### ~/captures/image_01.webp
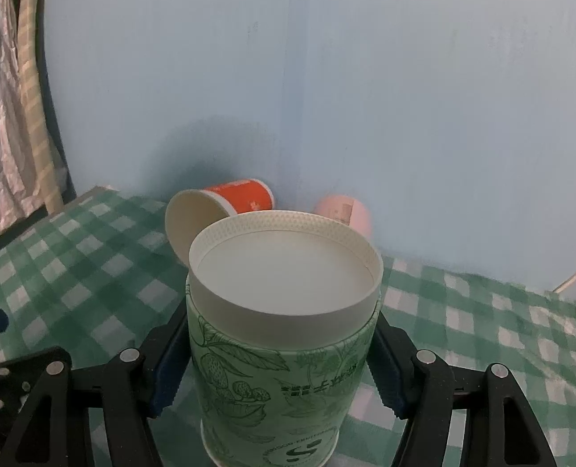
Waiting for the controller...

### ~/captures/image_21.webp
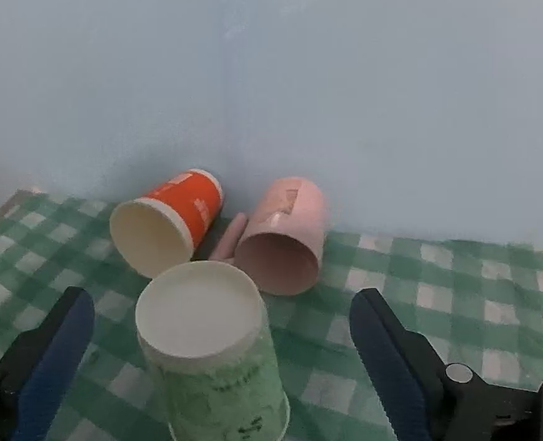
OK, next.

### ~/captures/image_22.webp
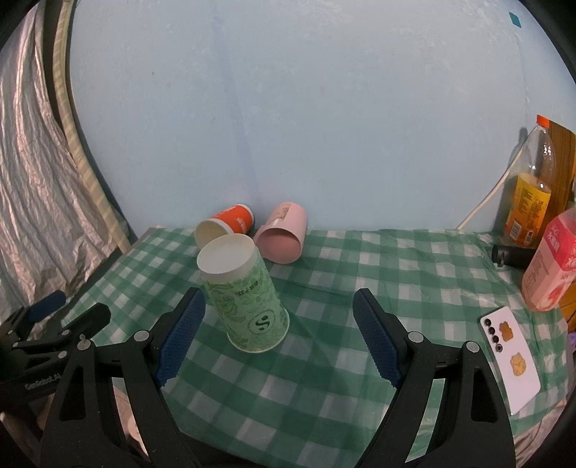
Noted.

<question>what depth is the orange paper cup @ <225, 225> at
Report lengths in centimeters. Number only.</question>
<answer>38</answer>
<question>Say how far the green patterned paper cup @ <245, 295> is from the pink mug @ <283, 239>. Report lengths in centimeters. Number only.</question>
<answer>19</answer>
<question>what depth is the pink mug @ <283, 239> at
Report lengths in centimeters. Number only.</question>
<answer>38</answer>
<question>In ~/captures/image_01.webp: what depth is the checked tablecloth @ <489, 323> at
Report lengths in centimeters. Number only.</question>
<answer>23</answer>
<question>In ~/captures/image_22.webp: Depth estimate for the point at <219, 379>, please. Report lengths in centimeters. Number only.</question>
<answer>22</answer>
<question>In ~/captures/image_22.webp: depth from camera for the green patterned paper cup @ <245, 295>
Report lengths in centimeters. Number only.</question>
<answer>20</answer>
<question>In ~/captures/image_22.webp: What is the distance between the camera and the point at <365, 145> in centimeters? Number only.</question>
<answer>33</answer>
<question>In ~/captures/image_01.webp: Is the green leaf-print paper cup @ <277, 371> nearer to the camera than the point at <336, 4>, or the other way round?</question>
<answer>green leaf-print paper cup @ <277, 371></answer>
